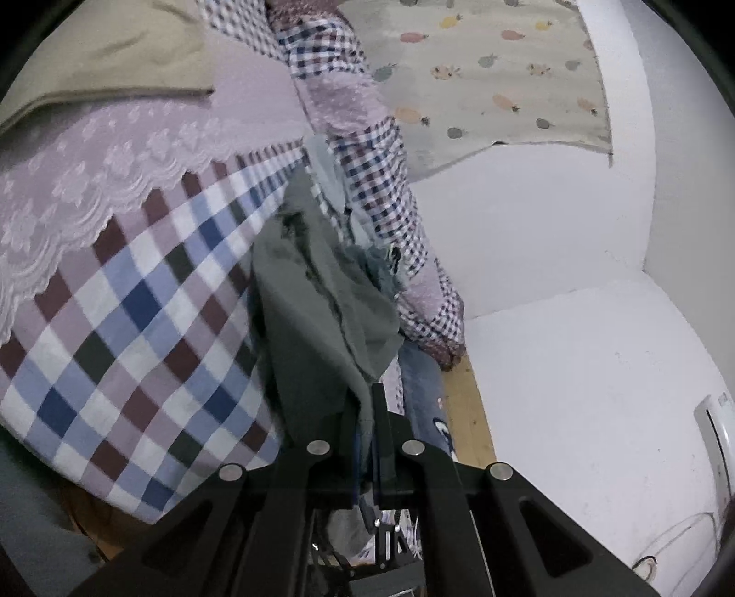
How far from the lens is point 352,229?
0.742 m

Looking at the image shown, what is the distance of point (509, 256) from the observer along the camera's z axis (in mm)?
1590

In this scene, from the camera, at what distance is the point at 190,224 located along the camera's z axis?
180 millimetres

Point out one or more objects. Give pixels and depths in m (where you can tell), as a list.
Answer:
- lilac lace cover (92, 166)
- small-check quilt (377, 175): 0.863 m
- grey-green garment (317, 299)
- large-check blanket (138, 312): 0.134 m
- pineapple-print cloth (483, 78)
- white wall (551, 230): 1.443 m

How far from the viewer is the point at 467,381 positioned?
4.958ft

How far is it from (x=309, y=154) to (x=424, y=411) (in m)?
1.040

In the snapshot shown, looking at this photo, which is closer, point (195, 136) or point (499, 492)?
point (499, 492)

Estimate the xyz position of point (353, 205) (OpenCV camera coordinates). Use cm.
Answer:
(-2.2, -33.2, 79.1)

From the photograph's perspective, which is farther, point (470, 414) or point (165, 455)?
point (470, 414)

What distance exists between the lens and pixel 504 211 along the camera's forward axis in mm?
1391

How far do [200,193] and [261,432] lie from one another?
0.694 ft

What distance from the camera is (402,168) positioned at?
1025 millimetres

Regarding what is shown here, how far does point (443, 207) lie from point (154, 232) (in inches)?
58.53

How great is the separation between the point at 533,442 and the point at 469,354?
0.709 meters

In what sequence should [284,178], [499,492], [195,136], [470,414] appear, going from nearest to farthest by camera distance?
[499,492] → [195,136] → [284,178] → [470,414]

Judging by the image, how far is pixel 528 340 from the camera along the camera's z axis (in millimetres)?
1614

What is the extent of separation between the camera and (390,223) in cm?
98.7

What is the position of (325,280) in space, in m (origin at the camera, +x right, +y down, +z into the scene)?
(-0.054, -0.057, 0.423)
